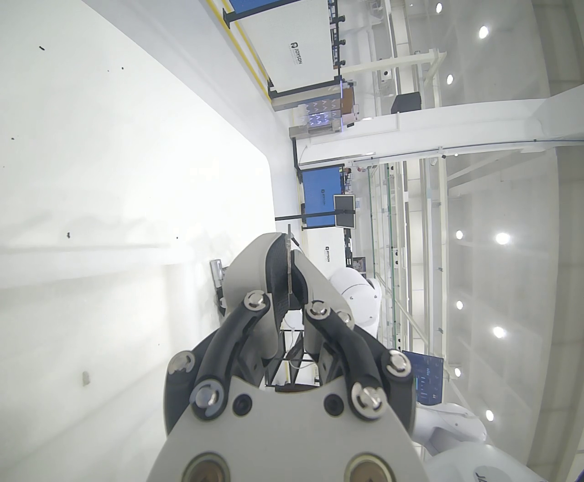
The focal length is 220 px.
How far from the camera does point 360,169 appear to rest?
4.566 m

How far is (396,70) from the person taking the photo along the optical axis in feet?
14.097

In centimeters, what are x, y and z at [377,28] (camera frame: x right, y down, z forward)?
(183.6, -459.9, 418.2)

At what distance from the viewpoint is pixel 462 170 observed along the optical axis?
426.9 cm

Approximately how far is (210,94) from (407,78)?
15.437 feet

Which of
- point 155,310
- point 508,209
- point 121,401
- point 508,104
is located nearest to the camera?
point 121,401

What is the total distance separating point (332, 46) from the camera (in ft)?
8.136

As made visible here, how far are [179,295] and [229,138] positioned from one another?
369 mm

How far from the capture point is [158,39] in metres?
1.207

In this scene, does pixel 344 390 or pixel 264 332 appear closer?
pixel 344 390

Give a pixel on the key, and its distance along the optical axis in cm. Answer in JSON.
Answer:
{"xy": [289, 261], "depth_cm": 12.5}

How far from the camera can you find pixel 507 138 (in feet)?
10.101

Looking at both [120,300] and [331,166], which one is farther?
[331,166]

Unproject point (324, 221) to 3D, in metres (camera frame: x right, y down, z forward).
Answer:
(0.740, -0.595, 4.541)

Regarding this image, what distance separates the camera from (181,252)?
1.050ft

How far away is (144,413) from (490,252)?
5.404 m

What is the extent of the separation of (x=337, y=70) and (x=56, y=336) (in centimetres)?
392.1

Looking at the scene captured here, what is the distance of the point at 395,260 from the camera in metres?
5.673
